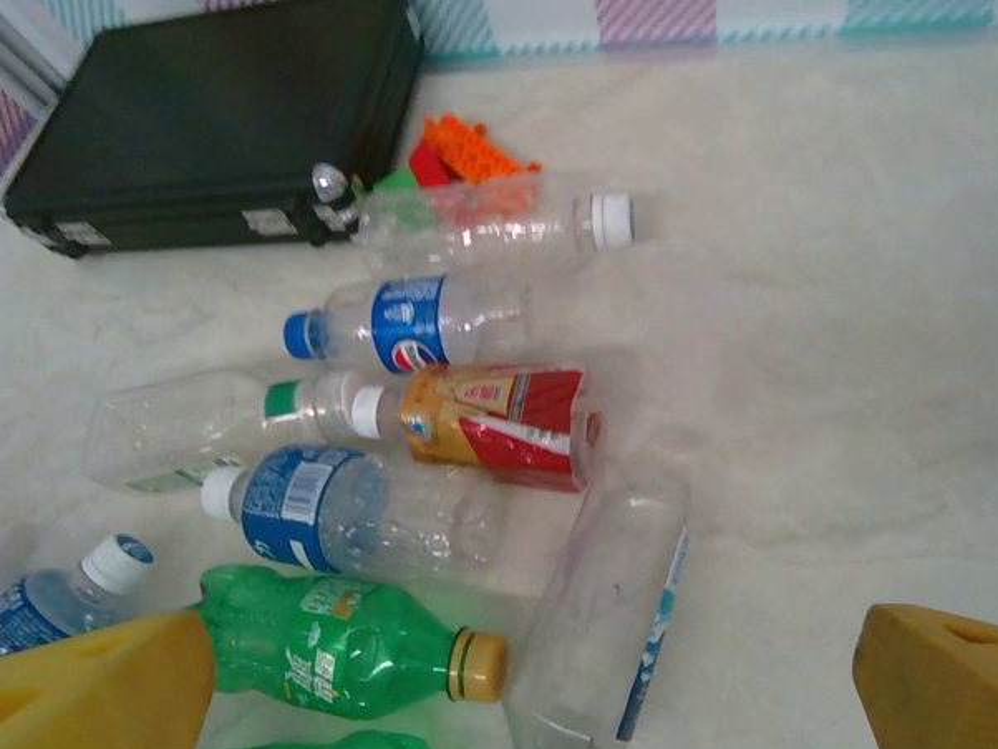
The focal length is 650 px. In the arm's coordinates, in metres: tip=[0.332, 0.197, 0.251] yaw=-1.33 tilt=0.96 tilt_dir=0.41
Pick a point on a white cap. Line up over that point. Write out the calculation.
White cap: pixel (120, 562)
Spot straight below the gripper: (643, 705)
Offset right in the image ~ -0.275 m
Offset up in the image ~ 0.073 m
Image right, in the arm's axes = (cos(yaw), sin(yaw)) = (cos(-1.33), sin(-1.33)) = (0.238, -0.971)
Image up, in the arm's axes = (-sin(yaw), cos(yaw)) = (0.971, 0.238)
Move = offset right * image right + offset up * image up = -0.275 * (0.238, -0.971) + 0.073 * (0.971, 0.238) = (0.005, 0.284) m
New position = tip + move = (0.332, 0.197) + (0.005, 0.284) = (0.337, 0.481) m
Length of the move = sqrt(0.005**2 + 0.284**2) = 0.284 m
Lined up already (within 0.02 m)? 0.284 >= 0.02, so no
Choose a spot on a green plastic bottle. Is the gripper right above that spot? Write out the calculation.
Green plastic bottle: pixel (348, 647)
Spot straight below the gripper: (643, 705)
Offset right in the image ~ -0.124 m
Offset up in the image ~ 0.023 m
Image right, in the arm's axes = (cos(yaw), sin(yaw)) = (cos(-1.33), sin(-1.33)) = (0.238, -0.971)
Image up, in the arm's axes = (-sin(yaw), cos(yaw)) = (0.971, 0.238)
Move = offset right * image right + offset up * image up = -0.124 * (0.238, -0.971) + 0.023 * (0.971, 0.238) = (-0.007, 0.126) m
New position = tip + move = (0.332, 0.197) + (-0.007, 0.126) = (0.325, 0.323) m
Length of the move = sqrt((-0.007)**2 + 0.126**2) = 0.126 m
Lined up (within 0.02 m)? 0.126 >= 0.02, so no
